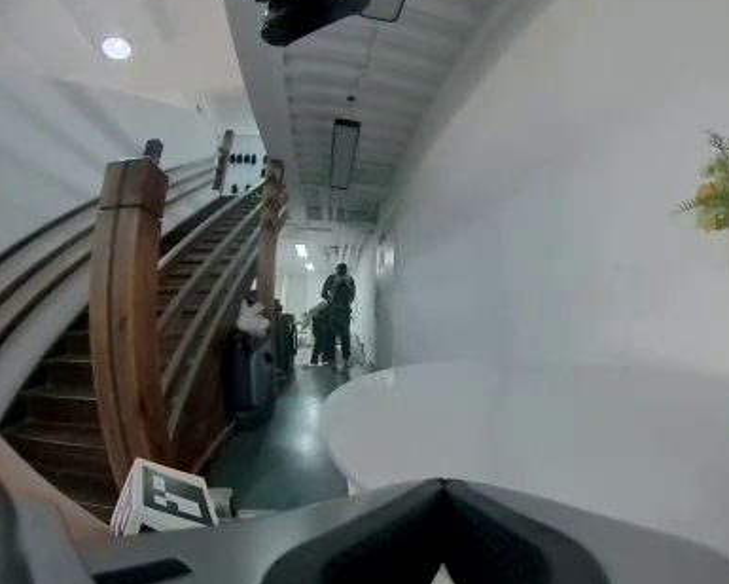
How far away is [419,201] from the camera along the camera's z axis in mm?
2332

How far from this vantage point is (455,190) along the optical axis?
158.1 cm

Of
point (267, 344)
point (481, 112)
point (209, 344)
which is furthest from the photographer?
point (267, 344)

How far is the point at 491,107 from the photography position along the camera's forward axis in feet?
3.970

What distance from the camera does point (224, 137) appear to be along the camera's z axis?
505.9cm

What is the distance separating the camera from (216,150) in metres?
4.953

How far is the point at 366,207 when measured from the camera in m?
4.421

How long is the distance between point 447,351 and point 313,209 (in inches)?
149.59

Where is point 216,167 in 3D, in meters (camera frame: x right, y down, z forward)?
(-2.622, -2.171, 4.954)

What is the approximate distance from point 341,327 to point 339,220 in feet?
5.347

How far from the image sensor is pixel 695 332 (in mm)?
294

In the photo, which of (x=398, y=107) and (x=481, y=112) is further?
(x=398, y=107)

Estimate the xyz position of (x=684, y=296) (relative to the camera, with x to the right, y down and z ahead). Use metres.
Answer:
(0.586, -0.021, 0.329)

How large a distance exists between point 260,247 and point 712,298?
3.196 m

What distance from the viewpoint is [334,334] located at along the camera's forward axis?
14.761ft

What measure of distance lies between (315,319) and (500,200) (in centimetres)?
373.1

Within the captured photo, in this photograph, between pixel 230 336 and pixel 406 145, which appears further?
pixel 406 145

